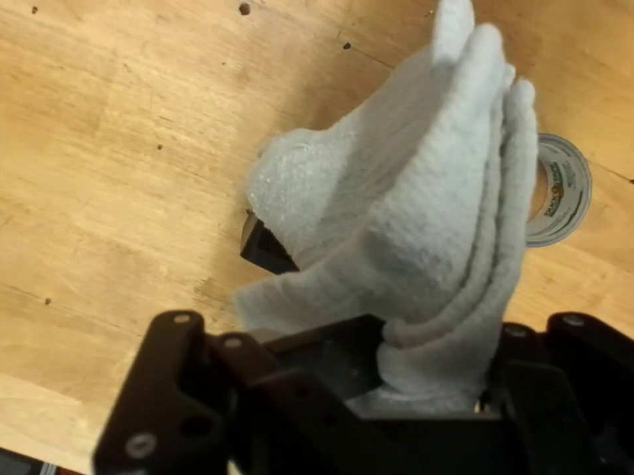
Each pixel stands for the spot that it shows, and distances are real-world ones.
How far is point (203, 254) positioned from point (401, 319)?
1.032 feet

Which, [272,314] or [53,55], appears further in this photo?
[53,55]

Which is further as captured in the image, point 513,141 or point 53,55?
point 53,55

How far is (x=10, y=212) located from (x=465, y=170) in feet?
1.320

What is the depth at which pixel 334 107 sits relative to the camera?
42.2 centimetres

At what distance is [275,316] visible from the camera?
15.0 cm

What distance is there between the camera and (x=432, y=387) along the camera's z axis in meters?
0.126

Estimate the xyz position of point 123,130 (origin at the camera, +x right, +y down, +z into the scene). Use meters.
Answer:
(-0.164, -0.091, 0.401)

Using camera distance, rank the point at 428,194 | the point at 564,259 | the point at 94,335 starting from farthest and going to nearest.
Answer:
the point at 564,259 > the point at 94,335 > the point at 428,194

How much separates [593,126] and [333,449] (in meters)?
0.469

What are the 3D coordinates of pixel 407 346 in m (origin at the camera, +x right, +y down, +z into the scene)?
(0.024, 0.029, 0.131)

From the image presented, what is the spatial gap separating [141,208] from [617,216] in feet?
1.431

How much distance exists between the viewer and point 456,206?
13.5 centimetres

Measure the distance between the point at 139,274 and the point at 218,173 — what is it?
11.5 centimetres

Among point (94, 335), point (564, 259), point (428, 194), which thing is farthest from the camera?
point (564, 259)

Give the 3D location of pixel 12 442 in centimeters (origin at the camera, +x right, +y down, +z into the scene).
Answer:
(-28.3, 19.1, 43.2)

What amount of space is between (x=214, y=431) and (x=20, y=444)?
0.458 metres

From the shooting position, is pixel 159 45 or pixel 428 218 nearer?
pixel 428 218

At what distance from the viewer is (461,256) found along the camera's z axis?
138 mm

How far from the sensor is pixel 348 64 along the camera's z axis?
417 millimetres

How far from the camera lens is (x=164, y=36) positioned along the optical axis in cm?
39.4

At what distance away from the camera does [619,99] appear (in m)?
0.454

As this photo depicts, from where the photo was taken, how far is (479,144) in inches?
5.35
